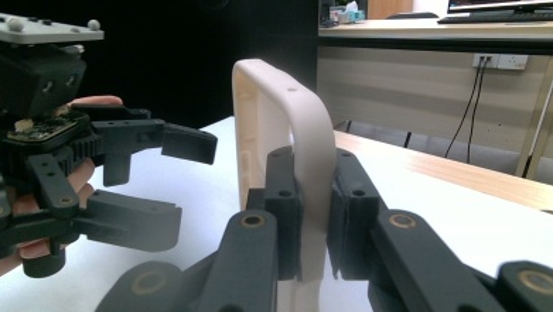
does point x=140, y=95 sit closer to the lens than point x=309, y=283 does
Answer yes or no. No.
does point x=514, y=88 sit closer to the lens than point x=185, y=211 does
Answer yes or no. No.
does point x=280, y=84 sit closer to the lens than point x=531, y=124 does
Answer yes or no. Yes.
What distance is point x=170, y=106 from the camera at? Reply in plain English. Point x=170, y=106 sits about 1449 millimetres away.
